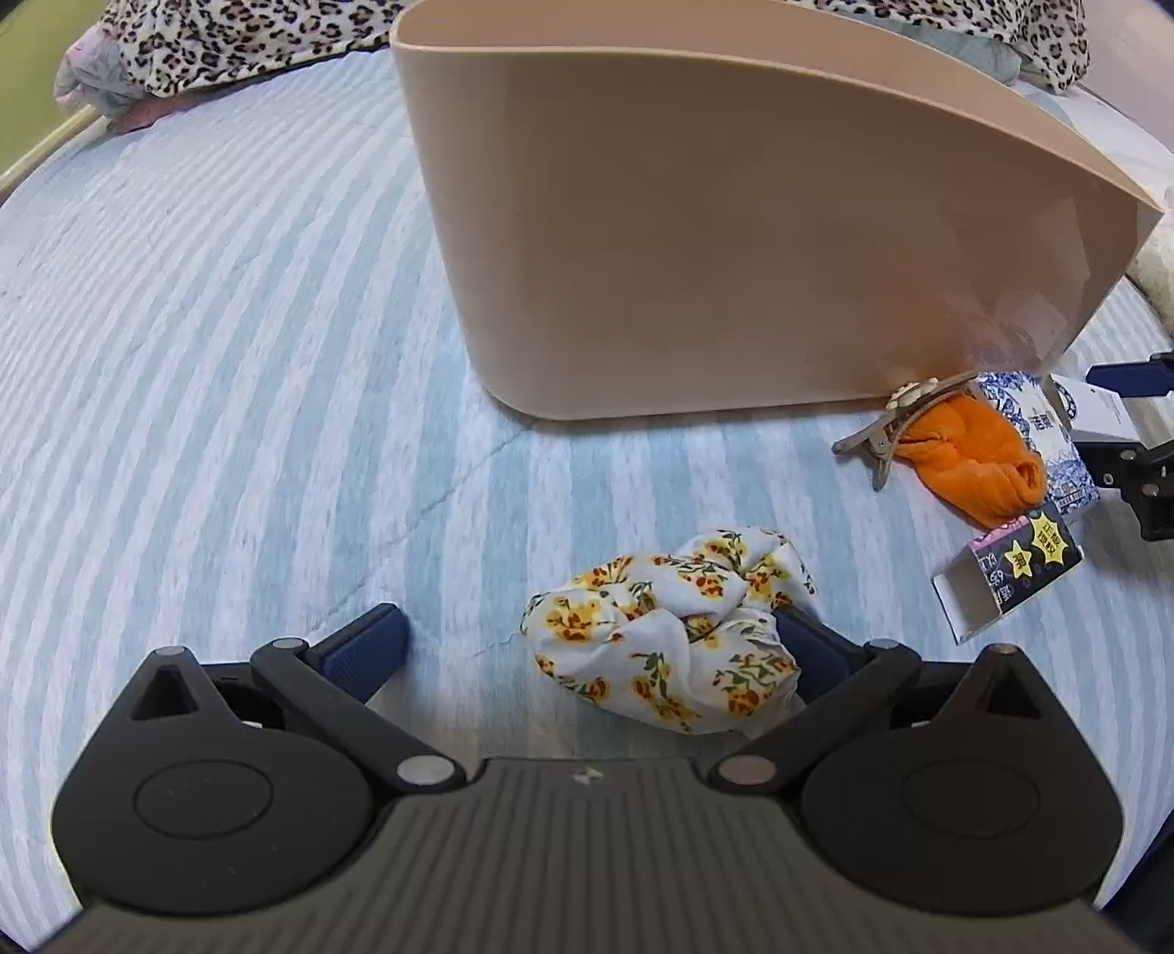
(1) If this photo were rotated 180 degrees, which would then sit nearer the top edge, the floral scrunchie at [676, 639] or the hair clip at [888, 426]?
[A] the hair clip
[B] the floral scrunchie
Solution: B
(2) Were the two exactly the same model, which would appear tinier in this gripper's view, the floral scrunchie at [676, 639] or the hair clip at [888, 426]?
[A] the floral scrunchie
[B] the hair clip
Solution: B
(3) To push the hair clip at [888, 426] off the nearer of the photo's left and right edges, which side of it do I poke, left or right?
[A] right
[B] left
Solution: B
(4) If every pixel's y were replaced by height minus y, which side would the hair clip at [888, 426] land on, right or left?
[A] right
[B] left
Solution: A
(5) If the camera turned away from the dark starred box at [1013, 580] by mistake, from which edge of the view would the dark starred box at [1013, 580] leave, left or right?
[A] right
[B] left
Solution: A
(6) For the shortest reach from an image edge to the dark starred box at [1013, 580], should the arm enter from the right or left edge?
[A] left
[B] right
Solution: B
